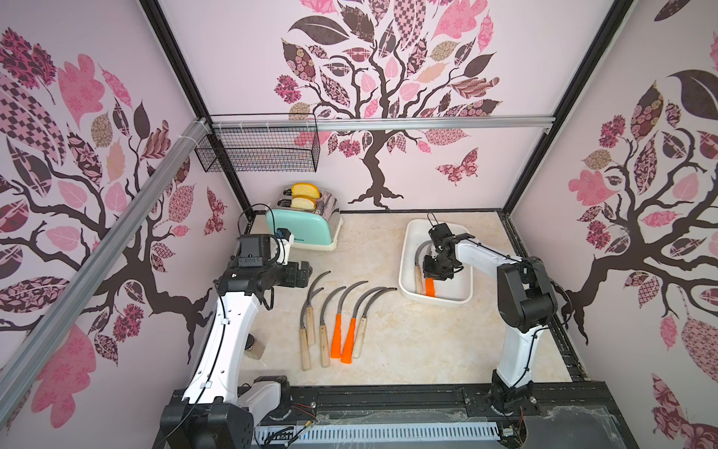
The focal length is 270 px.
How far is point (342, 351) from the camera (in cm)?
83.9
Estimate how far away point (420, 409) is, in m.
0.748
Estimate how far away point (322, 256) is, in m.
1.096
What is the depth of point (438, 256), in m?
0.849
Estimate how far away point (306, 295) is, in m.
0.974
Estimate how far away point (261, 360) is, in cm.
84.0
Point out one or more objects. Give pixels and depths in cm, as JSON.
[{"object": "wooden handle sickle", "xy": [306, 354], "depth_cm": 83.1}, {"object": "yellow bread slice", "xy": [315, 193], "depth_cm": 103.4}, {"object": "pale bread slice", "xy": [302, 202], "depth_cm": 99.7}]
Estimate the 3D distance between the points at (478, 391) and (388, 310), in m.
0.347
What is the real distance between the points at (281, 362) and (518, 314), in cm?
67.7
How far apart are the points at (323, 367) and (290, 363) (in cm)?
10.6
